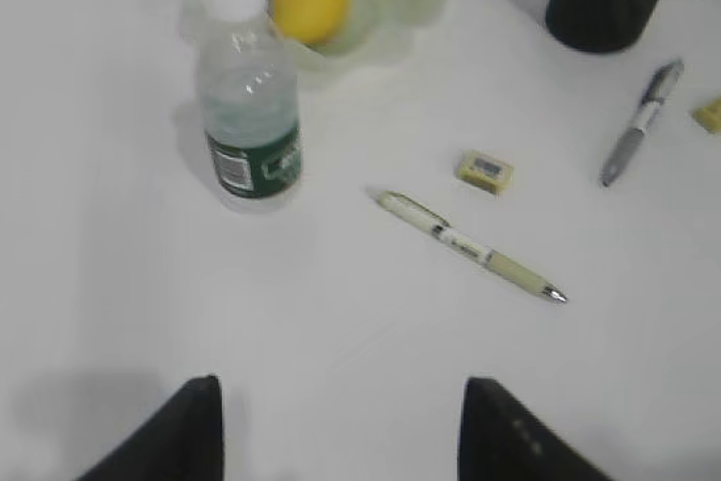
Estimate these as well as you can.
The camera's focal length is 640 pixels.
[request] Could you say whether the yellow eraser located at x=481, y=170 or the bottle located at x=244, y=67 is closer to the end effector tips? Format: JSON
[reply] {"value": "bottle"}
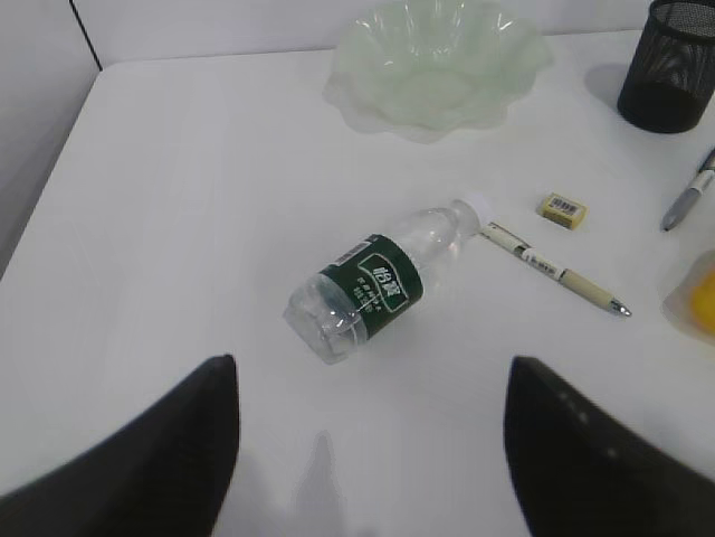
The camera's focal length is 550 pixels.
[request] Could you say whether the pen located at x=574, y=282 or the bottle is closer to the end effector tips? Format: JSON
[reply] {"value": "bottle"}
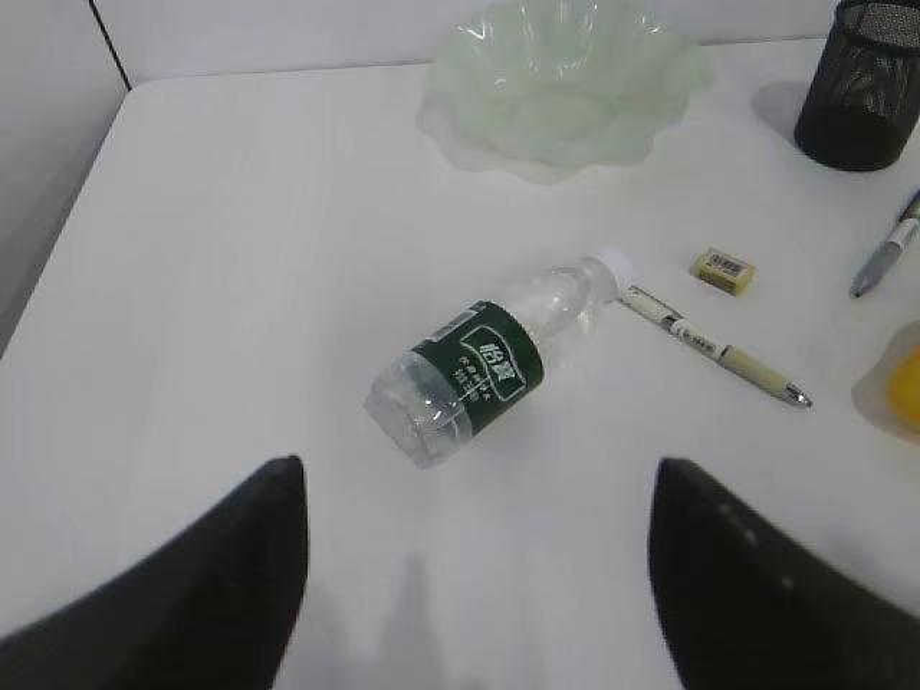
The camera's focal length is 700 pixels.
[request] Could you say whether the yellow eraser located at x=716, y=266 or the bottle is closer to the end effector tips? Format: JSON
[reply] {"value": "bottle"}
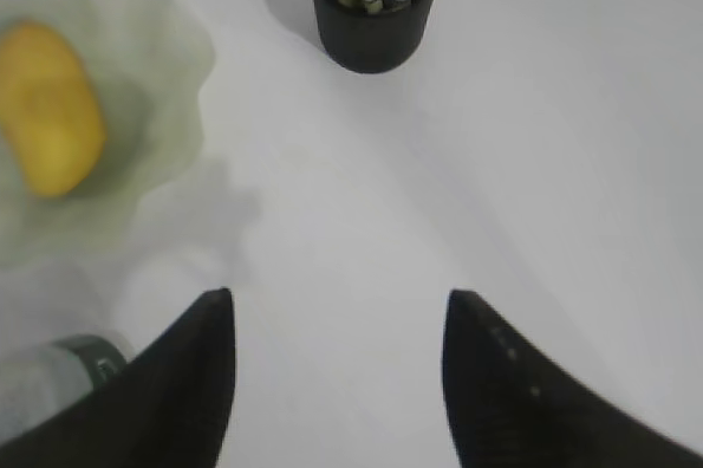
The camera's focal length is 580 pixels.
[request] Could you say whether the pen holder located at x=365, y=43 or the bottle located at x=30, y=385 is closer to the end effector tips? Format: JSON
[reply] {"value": "bottle"}
